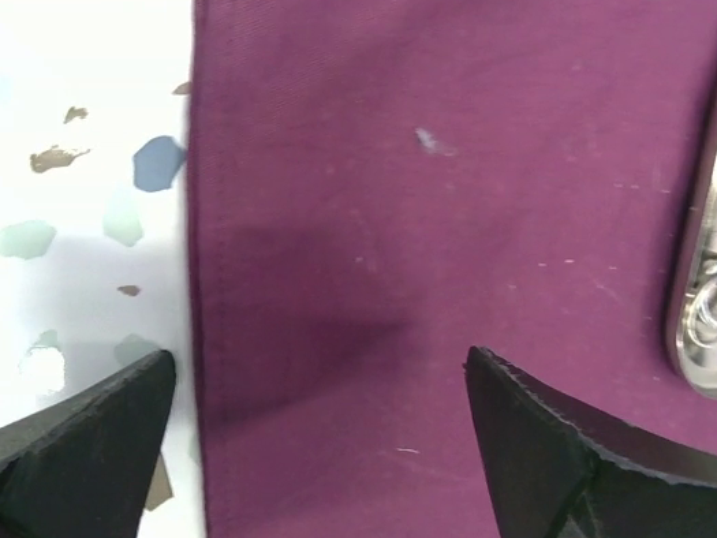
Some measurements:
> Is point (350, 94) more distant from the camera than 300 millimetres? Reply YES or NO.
NO
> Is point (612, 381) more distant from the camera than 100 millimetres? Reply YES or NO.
YES
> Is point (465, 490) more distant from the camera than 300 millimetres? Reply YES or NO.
NO
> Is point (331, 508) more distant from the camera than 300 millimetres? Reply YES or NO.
NO
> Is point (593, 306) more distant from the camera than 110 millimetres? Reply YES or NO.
YES
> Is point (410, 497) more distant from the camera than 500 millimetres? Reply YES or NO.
NO
